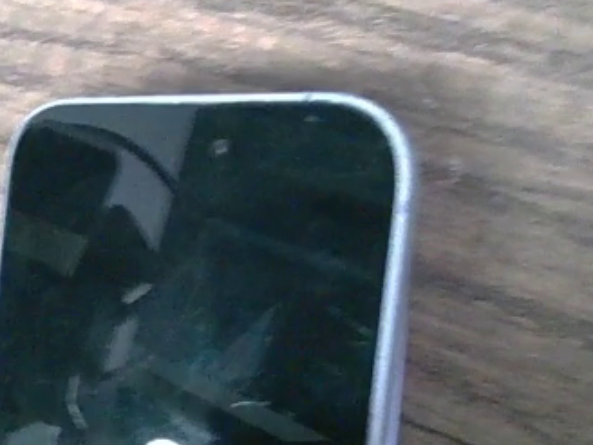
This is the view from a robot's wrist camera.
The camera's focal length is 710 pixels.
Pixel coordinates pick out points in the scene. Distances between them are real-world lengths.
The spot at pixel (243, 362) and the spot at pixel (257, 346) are 0.3 centimeters apart.
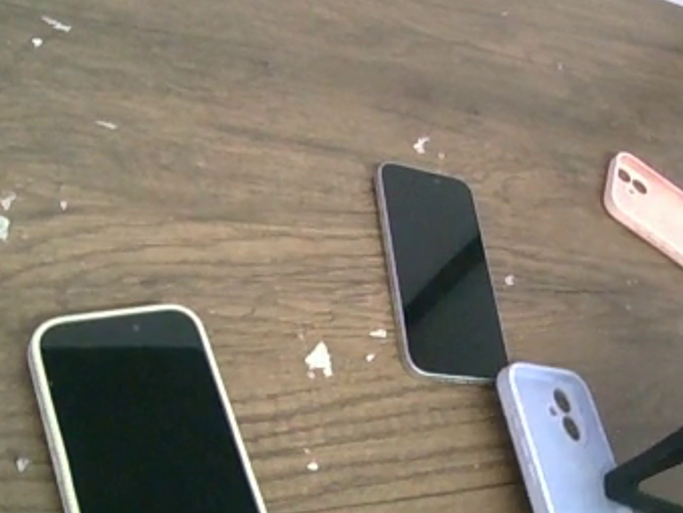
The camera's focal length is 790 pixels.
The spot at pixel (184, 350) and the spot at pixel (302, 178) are 14.7 centimeters apart.
